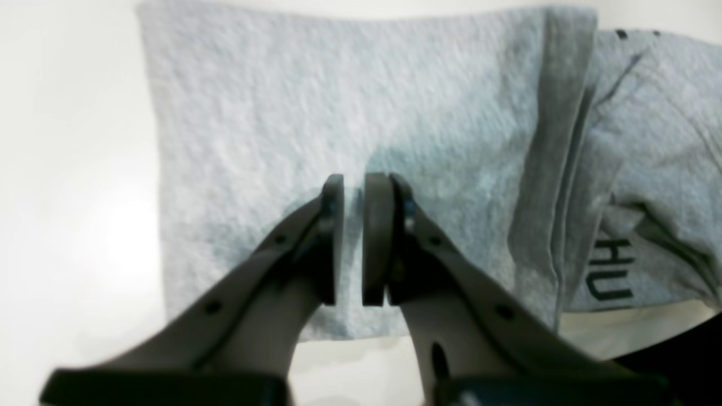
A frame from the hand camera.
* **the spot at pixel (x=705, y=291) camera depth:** 22 centimeters.
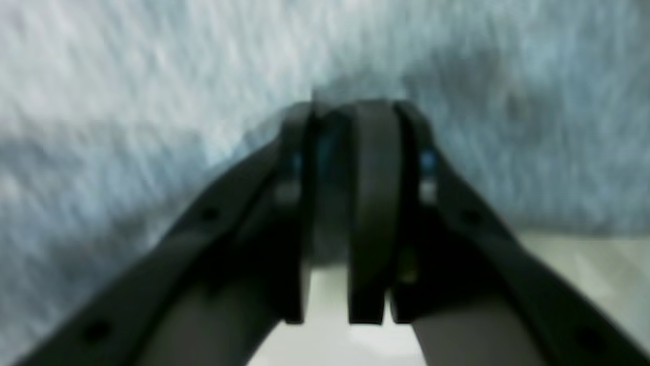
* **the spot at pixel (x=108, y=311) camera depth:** 7 centimeters.
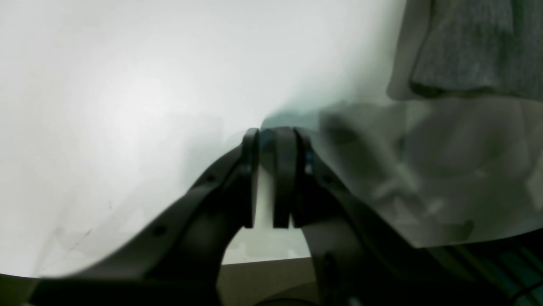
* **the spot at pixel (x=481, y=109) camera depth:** 13 centimeters.
